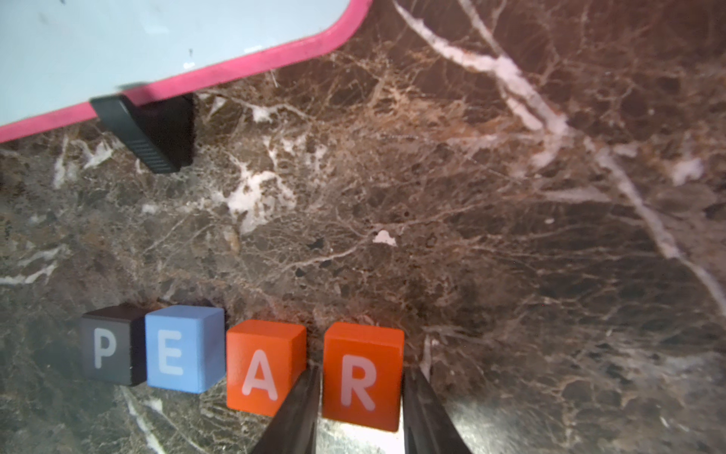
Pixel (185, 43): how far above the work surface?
29mm
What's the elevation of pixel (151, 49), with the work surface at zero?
30mm
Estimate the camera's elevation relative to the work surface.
104mm
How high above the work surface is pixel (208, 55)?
25mm
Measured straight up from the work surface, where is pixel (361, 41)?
0mm
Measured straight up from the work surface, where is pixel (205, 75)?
21mm
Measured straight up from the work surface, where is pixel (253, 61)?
21mm
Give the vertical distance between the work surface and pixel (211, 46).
27mm
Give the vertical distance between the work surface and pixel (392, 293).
0mm
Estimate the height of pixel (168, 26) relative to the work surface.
33mm
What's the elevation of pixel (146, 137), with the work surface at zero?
25mm
